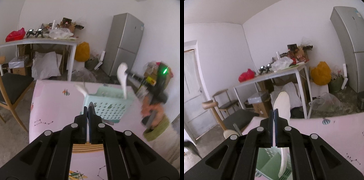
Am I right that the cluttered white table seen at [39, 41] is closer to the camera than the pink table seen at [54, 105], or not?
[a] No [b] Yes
a
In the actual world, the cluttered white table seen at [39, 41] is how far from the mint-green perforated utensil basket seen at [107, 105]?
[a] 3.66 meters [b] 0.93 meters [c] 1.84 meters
b
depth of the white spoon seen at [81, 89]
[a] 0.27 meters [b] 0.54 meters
a
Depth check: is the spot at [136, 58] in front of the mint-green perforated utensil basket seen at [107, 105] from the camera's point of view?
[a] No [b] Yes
a
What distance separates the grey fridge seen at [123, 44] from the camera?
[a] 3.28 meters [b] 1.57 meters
b
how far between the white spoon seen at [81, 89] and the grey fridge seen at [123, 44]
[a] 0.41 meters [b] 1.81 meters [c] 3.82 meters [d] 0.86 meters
b
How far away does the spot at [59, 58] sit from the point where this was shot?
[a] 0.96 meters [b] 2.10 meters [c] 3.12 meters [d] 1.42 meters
d
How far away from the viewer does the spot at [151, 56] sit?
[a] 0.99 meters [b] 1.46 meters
b
